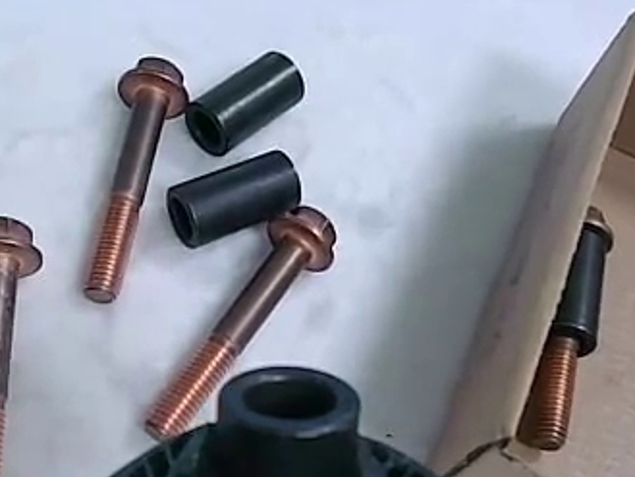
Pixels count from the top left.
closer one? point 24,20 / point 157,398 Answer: Point 157,398, by the look of it.
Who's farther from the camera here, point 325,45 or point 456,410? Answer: Point 325,45 sits farther back.
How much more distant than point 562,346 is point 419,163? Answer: 5.0 centimeters farther.
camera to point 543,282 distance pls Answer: I'd estimate 20.3 centimeters.
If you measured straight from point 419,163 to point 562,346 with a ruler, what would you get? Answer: Close to 8.0 centimeters.
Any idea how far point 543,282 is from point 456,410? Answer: Somewhere around 4.3 centimeters.
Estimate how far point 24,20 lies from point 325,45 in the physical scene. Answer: Best guess: 9.7 centimeters.
